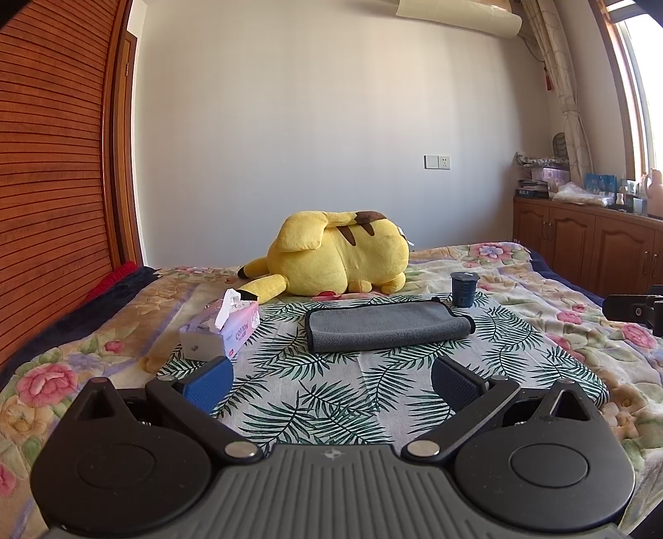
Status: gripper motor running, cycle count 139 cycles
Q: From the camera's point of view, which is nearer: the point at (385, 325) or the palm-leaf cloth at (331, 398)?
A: palm-leaf cloth
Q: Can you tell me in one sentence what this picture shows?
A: A robot gripper faces a bed with a flowery cover, where a yellow plush toy, a tissue pack, a dark cup and a grey cloth sit on or near a leaf-patterned cloth.
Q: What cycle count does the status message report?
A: The status message reports 139 cycles.
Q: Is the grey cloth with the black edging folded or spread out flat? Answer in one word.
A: Folded
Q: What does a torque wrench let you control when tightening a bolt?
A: How tightly it's turned
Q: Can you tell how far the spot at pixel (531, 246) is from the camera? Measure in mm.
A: 1548
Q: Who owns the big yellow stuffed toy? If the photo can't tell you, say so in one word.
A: Unknown
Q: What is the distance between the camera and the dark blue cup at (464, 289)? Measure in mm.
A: 589
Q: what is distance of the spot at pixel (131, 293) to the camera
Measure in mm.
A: 677
